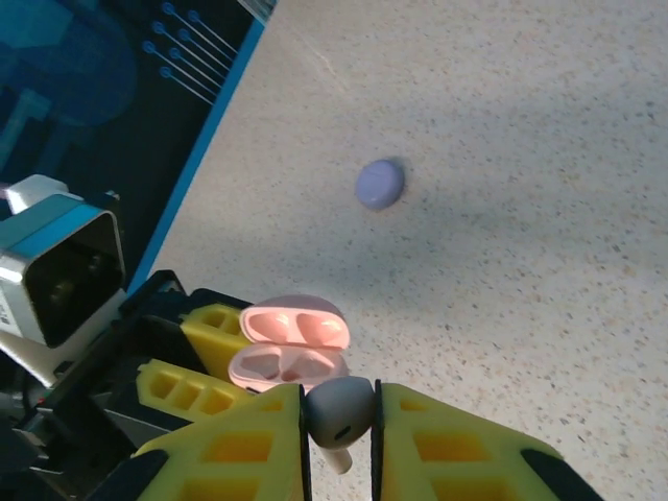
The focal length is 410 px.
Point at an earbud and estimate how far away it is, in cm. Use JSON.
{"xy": [339, 407], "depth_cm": 8.2}
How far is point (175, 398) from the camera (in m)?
0.152
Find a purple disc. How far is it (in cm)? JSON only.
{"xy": [379, 187], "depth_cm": 38.2}
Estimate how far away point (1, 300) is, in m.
0.129
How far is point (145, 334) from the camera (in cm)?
18.8
